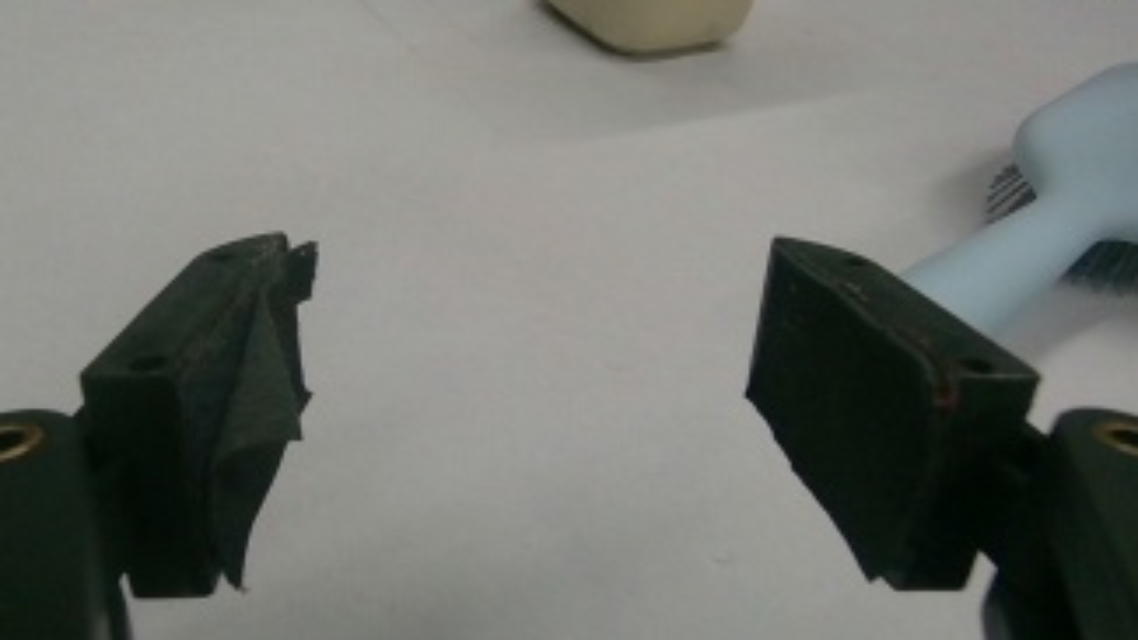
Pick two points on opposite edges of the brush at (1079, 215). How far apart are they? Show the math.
Actual span ≈ 6.4 cm
Edges: (1047, 104), (1100, 289)
Apparent span = √((1100 - 1047)² + (289 - 104)²) = 192 px
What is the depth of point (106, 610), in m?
0.06
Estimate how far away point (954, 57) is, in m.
0.38
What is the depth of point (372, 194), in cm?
22.7
